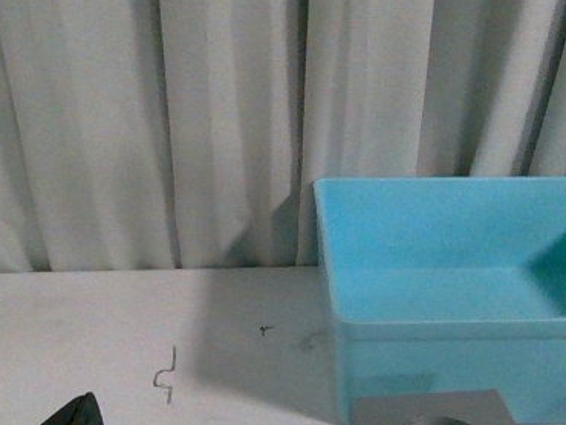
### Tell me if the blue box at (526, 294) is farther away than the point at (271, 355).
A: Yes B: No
A

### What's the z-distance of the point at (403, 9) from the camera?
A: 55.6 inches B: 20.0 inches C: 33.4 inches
B

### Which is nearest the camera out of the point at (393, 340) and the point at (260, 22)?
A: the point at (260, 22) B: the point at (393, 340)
B

